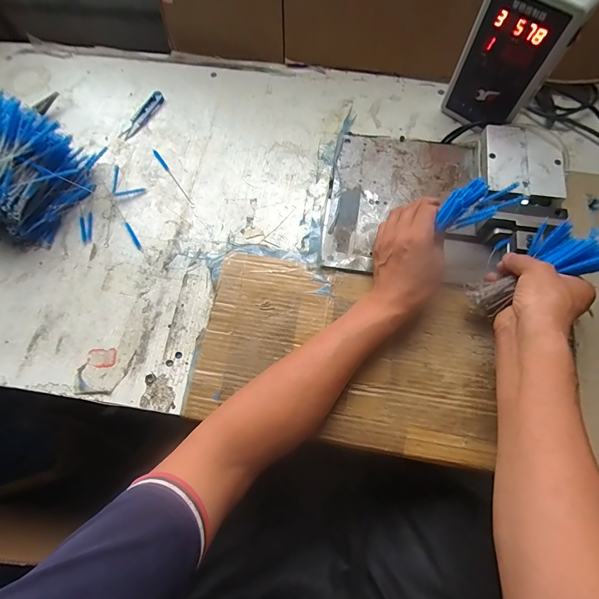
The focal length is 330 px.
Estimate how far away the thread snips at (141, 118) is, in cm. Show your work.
Opposite edges: (162, 93), (123, 139)
Real size across the line of sight ~ 9.9 cm
Size in the image = sqrt((162 - 123)**2 + (139 - 93)**2) = 60 px
Distance from the camera = focal length * real size / size in the image = 330 * 9.9 / 60 = 54.5 cm
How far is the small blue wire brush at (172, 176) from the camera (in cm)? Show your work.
Opposite edges: (153, 149), (194, 205)
Real size across the line of sight ~ 10.6 cm
Size in the image = sqrt((194 - 153)**2 + (205 - 149)**2) = 69 px
Distance from the camera = focal length * real size / size in the image = 330 * 10.6 / 69 = 50.7 cm
